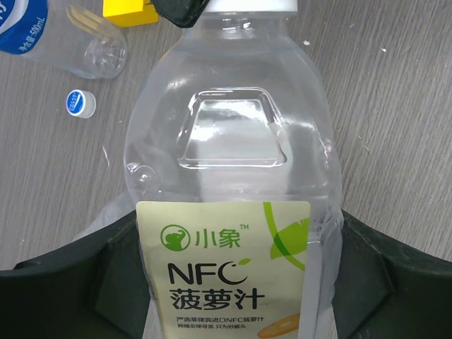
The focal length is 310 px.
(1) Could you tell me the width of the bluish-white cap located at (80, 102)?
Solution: 34 millimeters or so.
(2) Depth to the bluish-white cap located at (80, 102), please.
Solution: Approximately 332 millimeters.
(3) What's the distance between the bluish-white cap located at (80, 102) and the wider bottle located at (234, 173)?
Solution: About 313 millimeters.
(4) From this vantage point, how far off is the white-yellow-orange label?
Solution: The white-yellow-orange label sits about 92 millimeters away.
